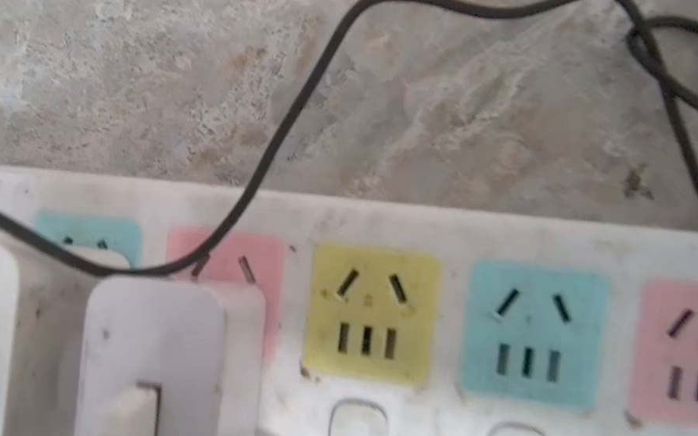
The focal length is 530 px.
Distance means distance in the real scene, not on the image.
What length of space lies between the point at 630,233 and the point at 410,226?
0.055 meters

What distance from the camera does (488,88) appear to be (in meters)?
0.181

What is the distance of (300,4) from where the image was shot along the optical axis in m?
0.180

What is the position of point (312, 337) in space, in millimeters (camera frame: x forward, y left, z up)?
(147, 11, -32)

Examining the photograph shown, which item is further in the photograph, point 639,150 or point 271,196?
point 639,150

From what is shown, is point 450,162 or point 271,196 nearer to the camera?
point 271,196

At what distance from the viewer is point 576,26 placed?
183mm

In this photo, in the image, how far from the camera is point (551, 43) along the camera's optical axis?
0.598 ft

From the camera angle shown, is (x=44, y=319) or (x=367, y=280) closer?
(x=44, y=319)

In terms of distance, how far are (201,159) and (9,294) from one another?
9.6 cm

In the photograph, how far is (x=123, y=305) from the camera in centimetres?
9.5

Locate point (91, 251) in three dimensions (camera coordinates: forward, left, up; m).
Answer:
(0.143, 0.075, -0.009)

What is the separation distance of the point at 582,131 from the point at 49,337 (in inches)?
6.41

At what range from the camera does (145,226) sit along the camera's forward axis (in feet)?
0.484

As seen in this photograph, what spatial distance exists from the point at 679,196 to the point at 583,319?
5.9cm

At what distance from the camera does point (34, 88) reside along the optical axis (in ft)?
0.577

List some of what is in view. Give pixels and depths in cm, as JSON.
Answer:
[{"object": "white lead", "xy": [127, 433], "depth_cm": 8.5}, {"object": "yellow socket", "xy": [372, 316], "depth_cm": 14.7}]

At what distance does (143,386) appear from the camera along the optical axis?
0.093 m
